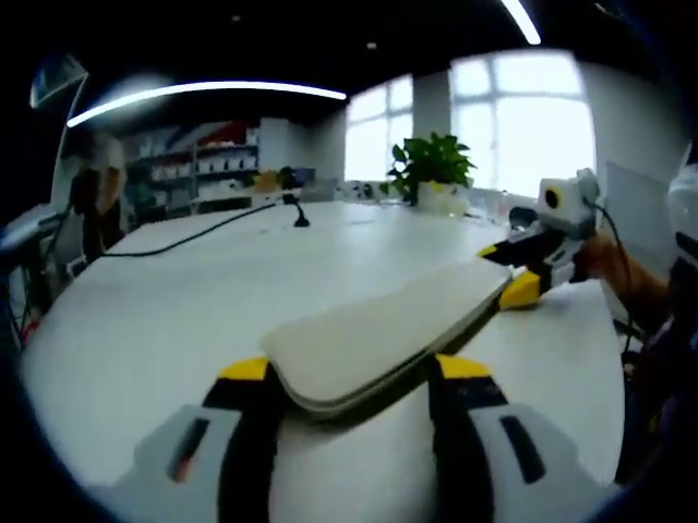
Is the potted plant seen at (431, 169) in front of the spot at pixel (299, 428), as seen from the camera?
No

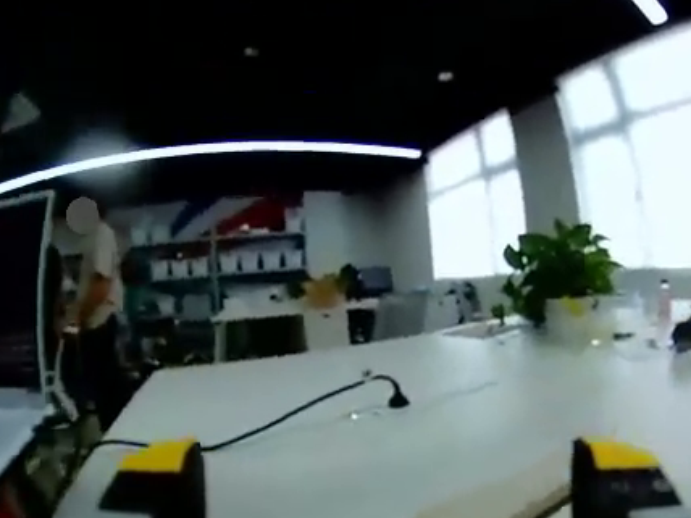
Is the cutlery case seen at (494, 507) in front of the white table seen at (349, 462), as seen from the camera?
Yes

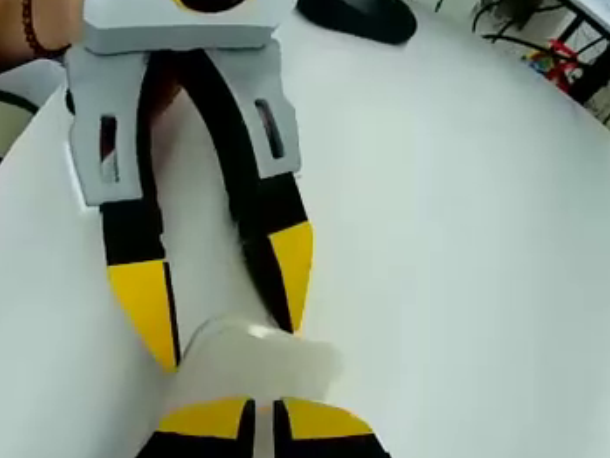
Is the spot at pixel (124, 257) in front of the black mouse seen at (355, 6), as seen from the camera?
Yes

